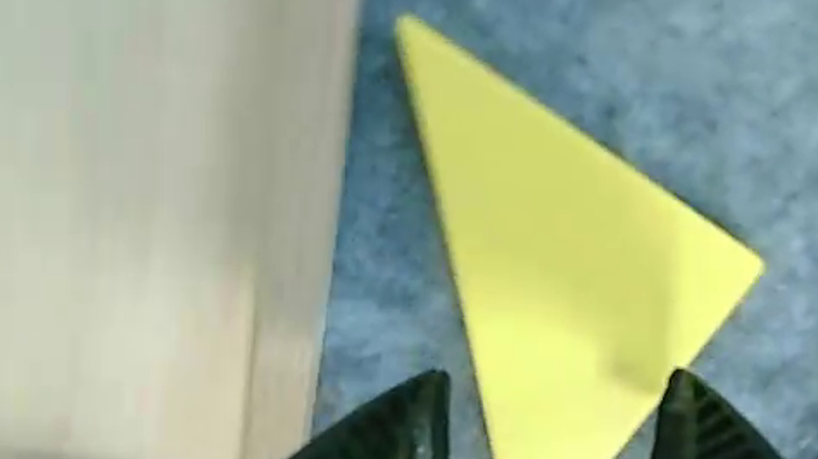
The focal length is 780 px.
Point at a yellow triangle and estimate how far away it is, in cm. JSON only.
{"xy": [596, 283], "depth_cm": 13.0}
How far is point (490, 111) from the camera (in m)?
0.123
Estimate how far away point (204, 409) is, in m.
0.139
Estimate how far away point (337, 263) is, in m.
0.134
